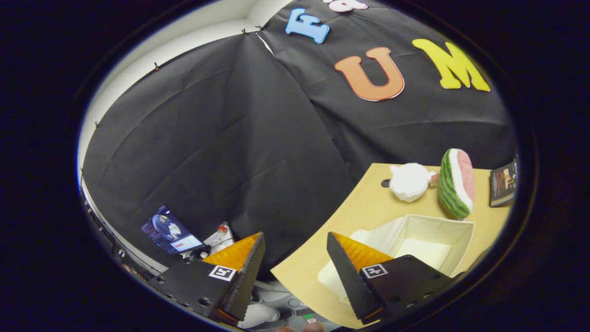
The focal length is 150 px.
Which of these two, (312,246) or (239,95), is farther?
(239,95)

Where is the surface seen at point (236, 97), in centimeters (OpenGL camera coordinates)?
(-35.1, 45.7, -67.9)

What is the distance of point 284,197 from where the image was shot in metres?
0.904

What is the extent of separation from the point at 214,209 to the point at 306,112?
2.868 ft

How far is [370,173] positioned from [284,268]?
673 millimetres

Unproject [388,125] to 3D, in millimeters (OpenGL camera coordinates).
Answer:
(453, 251, -624)

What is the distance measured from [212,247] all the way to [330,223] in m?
0.782

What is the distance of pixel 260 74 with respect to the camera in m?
0.673

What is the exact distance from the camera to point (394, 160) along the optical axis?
2.359 ft

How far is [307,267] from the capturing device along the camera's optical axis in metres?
0.403

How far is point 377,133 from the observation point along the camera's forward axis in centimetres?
69.9

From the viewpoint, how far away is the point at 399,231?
246 millimetres

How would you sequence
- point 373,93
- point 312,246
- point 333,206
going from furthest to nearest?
point 333,206 → point 373,93 → point 312,246

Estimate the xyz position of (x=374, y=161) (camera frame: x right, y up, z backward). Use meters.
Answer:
(0.465, 0.054, -0.837)

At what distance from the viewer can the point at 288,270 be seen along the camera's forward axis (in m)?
0.416

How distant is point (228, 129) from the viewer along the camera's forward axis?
716 mm

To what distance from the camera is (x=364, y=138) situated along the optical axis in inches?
30.75

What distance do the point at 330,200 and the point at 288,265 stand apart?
0.638m

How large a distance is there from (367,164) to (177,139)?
45.38 inches

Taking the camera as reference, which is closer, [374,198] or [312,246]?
[312,246]

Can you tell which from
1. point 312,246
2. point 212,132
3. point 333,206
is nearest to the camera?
point 312,246

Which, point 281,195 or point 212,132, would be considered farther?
point 281,195

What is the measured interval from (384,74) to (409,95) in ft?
0.528
